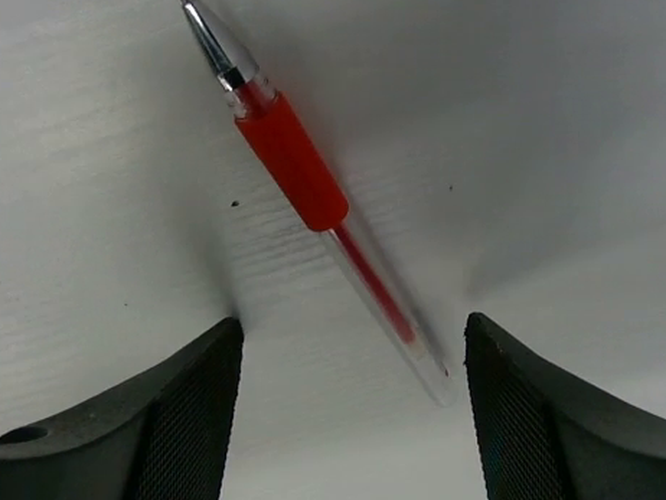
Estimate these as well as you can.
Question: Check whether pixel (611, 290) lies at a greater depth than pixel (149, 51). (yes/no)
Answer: yes

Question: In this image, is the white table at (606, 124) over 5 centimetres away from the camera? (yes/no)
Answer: yes

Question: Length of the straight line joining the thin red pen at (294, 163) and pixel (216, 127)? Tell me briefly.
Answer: Between the thin red pen at (294, 163) and pixel (216, 127), the distance is 1.7 centimetres.

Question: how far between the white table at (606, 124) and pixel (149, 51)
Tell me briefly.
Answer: The distance from the white table at (606, 124) to pixel (149, 51) is 9.3 centimetres.

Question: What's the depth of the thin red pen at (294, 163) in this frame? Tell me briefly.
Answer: Measured from the camera, the thin red pen at (294, 163) is 11.1 centimetres away.

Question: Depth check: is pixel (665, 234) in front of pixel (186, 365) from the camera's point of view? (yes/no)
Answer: no

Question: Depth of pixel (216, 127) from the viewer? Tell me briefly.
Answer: Measured from the camera, pixel (216, 127) is 11.1 centimetres away.

